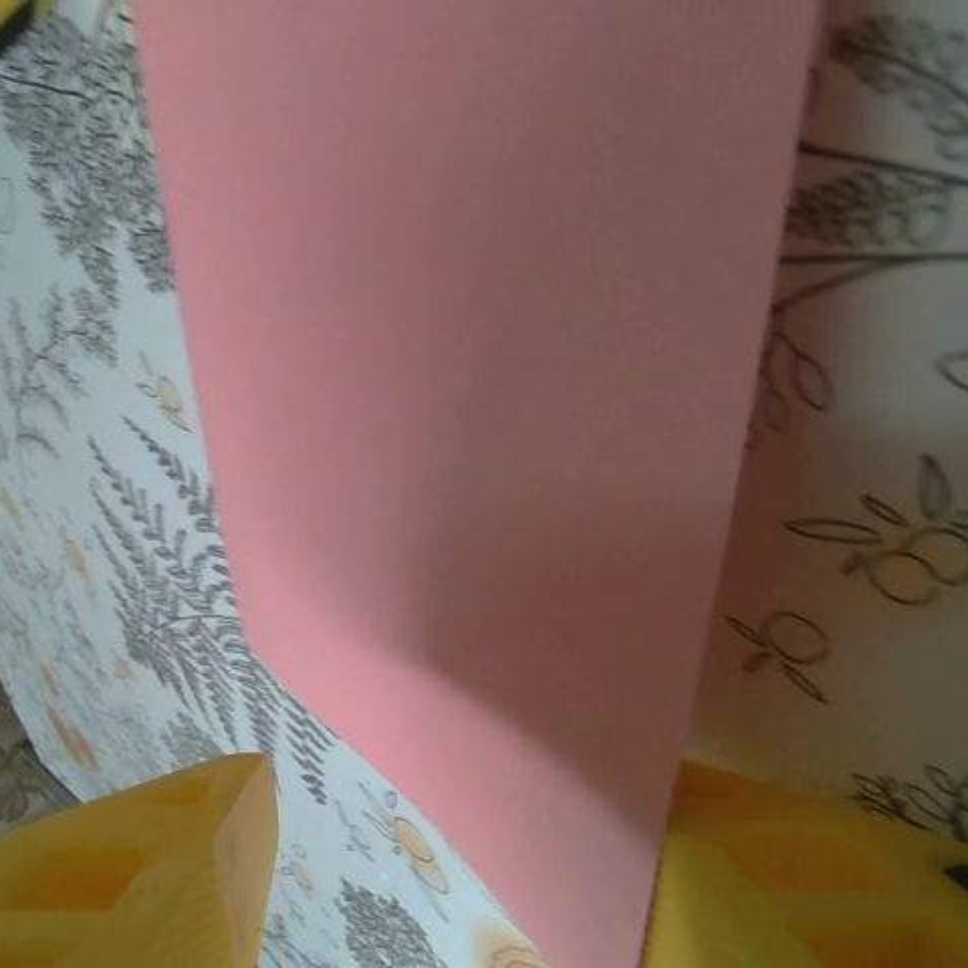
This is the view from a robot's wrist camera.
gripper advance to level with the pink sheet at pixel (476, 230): 0.008 metres.
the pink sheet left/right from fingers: 0.004 metres to the right.
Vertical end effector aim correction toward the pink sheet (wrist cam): Up.
